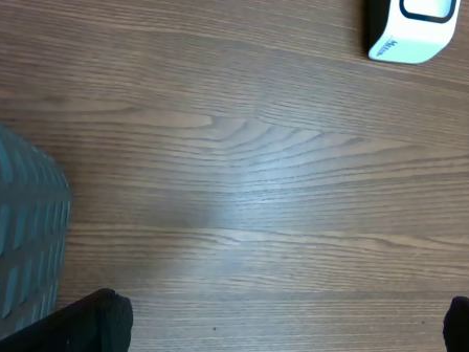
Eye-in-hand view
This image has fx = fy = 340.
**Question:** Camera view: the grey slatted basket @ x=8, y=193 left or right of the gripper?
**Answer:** left

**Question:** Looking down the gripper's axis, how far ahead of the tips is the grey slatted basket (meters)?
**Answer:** 0.084

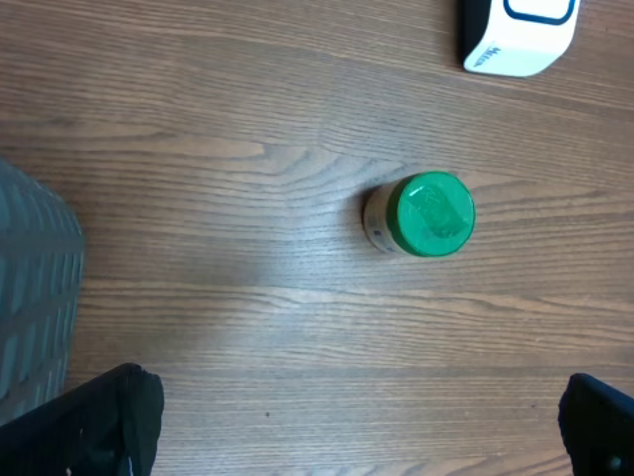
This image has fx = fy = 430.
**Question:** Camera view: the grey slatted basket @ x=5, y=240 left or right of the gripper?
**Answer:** left

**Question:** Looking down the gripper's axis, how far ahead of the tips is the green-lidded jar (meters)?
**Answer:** 0.227

